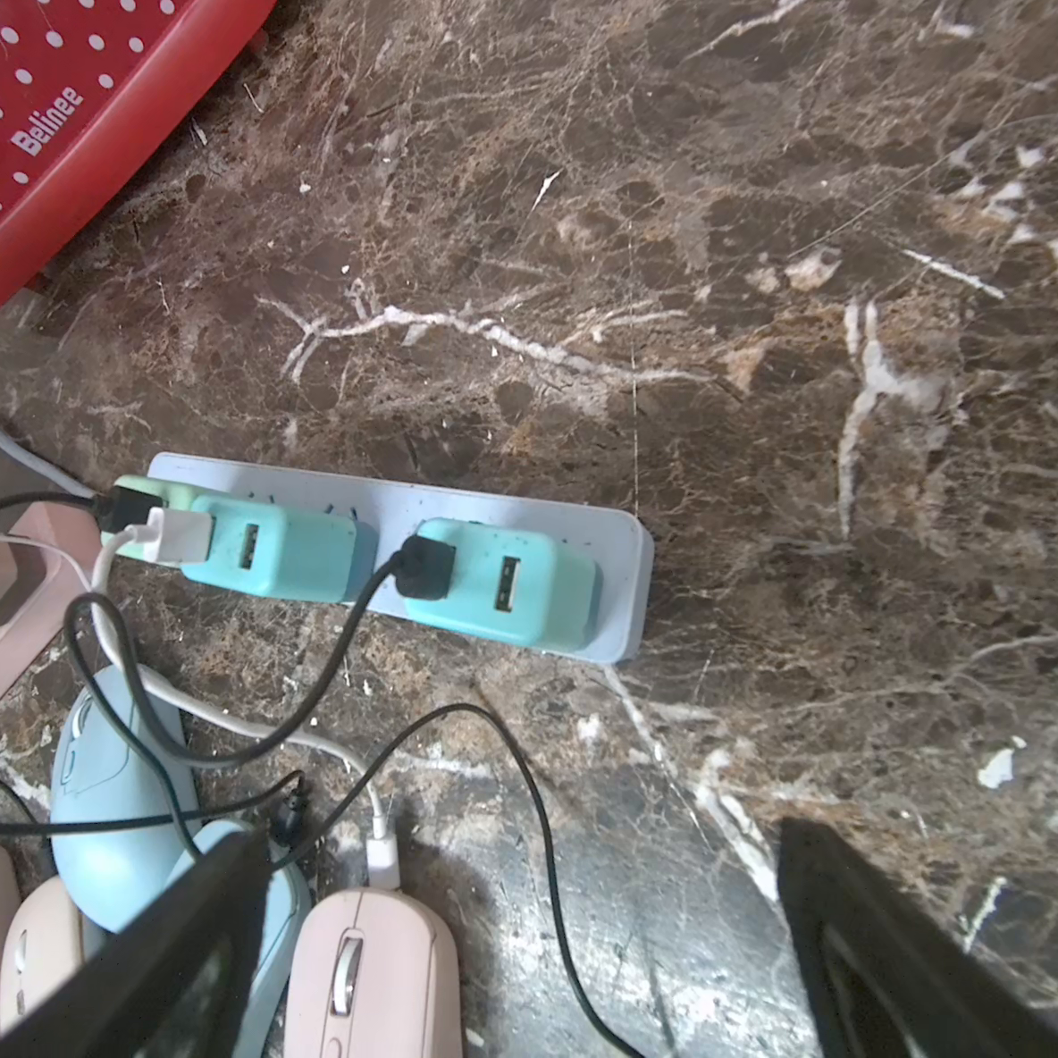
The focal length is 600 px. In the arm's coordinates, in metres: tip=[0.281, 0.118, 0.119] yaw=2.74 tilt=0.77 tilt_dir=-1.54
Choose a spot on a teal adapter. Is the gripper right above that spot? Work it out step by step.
Teal adapter: pixel (520, 598)
Spot straight below the gripper: (659, 760)
Offset right in the picture ≈ -0.017 m
Offset up in the picture ≈ 0.042 m
Picture right, in the arm's axes = (cos(yaw), sin(yaw)) = (cos(2.74), sin(2.74)) = (-0.920, 0.391)
Picture up, in the arm's axes = (-sin(yaw), cos(yaw)) = (-0.391, -0.920)
Move = offset right * picture right + offset up * picture up = -0.017 * (-0.920, 0.391) + 0.042 * (-0.391, -0.920) = (-0.001, -0.045) m
New position = tip + move = (0.281, 0.118) + (-0.001, -0.045) = (0.280, 0.073) m
Length of the move = sqrt((-0.001)^2 + (-0.045)^2) = 0.045 m
Lined up (within 0.02 m)? 0.045 >= 0.02, so no
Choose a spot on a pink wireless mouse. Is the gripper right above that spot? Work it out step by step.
Pink wireless mouse: pixel (371, 1003)
Spot straight below the gripper: (659, 760)
Offset right in the picture ≈ -0.087 m
Offset up in the picture ≈ -0.069 m
Picture right, in the arm's axes = (cos(yaw), sin(yaw)) = (cos(2.74), sin(2.74)) = (-0.920, 0.391)
Picture up, in the arm's axes = (-sin(yaw), cos(yaw)) = (-0.391, -0.920)
Move = offset right * picture right + offset up * picture up = -0.087 * (-0.920, 0.391) + (-0.069) * (-0.391, -0.920) = (0.107, 0.029) m
New position = tip + move = (0.281, 0.118) + (0.107, 0.029) = (0.388, 0.147) m
Length of the move = sqrt(0.107^2 + 0.029^2) = 0.111 m
Lined up (within 0.02 m)? 0.111 >= 0.02, so no
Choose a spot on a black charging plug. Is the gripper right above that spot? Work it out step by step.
Black charging plug: pixel (424, 557)
Spot straight below the gripper: (659, 760)
Offset right in the picture ≈ -0.035 m
Offset up in the picture ≈ 0.050 m
Picture right, in the arm's axes = (cos(yaw), sin(yaw)) = (cos(2.74), sin(2.74)) = (-0.920, 0.391)
Picture up, in the arm's axes = (-sin(yaw), cos(yaw)) = (-0.391, -0.920)
Move = offset right * picture right + offset up * picture up = -0.035 * (-0.920, 0.391) + 0.050 * (-0.391, -0.920) = (0.013, -0.060) m
New position = tip + move = (0.281, 0.118) + (0.013, -0.060) = (0.294, 0.058) m
Length of the move = sqrt(0.013^2 + (-0.060)^2) = 0.061 m
Lined up (within 0.02 m)? 0.061 >= 0.02, so no
